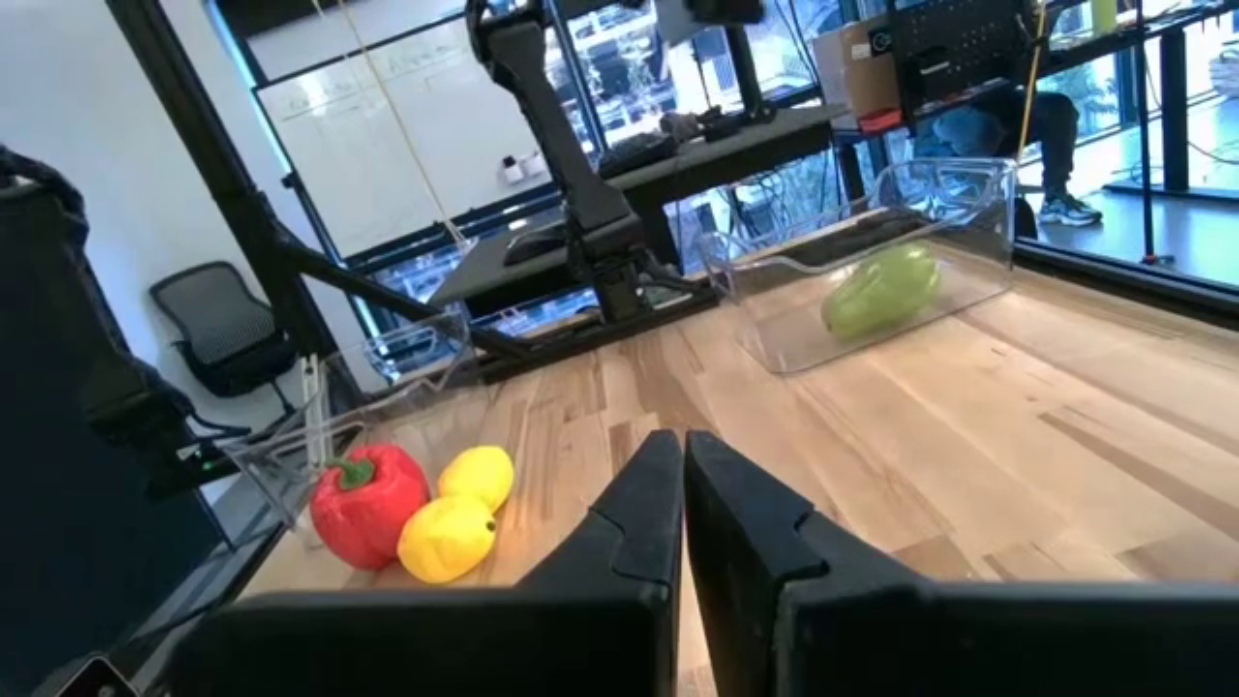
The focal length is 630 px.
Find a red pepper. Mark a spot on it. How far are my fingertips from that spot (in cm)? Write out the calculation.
Where the fingertips would meet: pixel (691, 459), depth ≈ 10.9 cm
Red pepper: pixel (372, 492), depth ≈ 43.5 cm
Ahead = object depth - fingertip depth = 43.5 - 10.9 = 32.6 cm
Right of the fingertips ≈ -18.9 cm
Down from the fingertips ≈ 7.9 cm
Distance = √(ahead² + right² + down²) = √(32.6² + (-18.9)² + 7.9²) = 38.5 cm
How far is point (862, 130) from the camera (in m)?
2.16
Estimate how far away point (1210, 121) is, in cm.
274.3
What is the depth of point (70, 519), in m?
2.06
